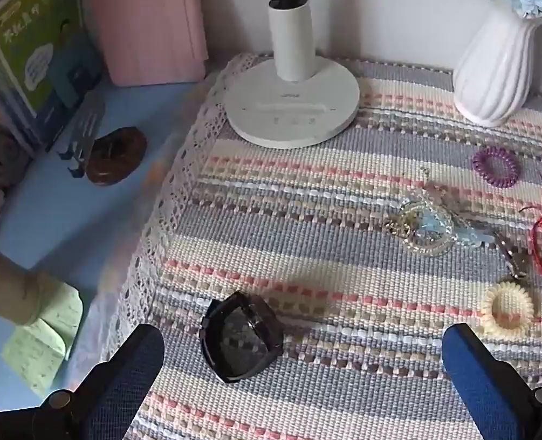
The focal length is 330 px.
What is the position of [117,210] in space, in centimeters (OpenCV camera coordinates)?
(-17.9, -1.2, 35.7)

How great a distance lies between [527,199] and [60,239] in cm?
54.3

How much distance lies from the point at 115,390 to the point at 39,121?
519 millimetres

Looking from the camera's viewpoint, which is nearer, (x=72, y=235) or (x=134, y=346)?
(x=134, y=346)

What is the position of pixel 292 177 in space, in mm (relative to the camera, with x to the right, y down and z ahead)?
(21, -43, 332)

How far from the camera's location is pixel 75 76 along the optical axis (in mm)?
469

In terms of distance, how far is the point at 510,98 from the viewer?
0.267 metres

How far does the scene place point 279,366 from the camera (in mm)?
249

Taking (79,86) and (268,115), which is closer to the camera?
(268,115)

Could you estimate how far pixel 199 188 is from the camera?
13.62 inches

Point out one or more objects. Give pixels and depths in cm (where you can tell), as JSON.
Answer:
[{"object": "pink case", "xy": [145, 1], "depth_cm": 36.0}, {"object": "purple coil hair tie", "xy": [496, 165]}, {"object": "cream coil hair tie", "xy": [508, 308]}, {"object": "white lamp", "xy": [292, 98], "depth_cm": 36.5}, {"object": "blue charm", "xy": [423, 223], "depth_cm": 28.2}, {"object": "black watch", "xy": [241, 342], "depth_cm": 26.4}]

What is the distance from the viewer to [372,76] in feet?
1.260

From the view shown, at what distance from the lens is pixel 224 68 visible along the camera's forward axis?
1.398ft

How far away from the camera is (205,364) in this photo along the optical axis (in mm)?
259

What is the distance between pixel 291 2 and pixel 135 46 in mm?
258

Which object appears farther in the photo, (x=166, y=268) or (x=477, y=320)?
(x=166, y=268)

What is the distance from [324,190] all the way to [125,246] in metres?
0.215

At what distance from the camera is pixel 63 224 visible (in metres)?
0.365
